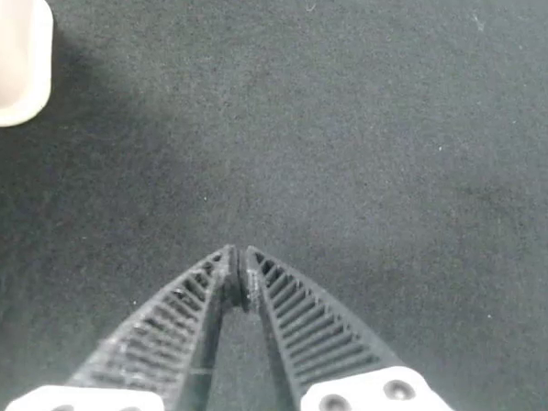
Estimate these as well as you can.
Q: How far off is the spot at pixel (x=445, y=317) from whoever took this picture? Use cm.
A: approx. 18.9 centimeters
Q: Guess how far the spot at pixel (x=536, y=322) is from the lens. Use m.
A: approx. 0.195 meters
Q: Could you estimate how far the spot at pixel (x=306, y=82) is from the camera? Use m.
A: approx. 0.214 meters
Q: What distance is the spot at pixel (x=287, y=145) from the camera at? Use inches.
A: approx. 8.0 inches
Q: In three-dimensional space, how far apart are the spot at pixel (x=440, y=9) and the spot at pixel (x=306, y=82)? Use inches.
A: approx. 3.9 inches
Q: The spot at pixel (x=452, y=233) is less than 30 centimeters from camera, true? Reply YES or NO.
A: YES
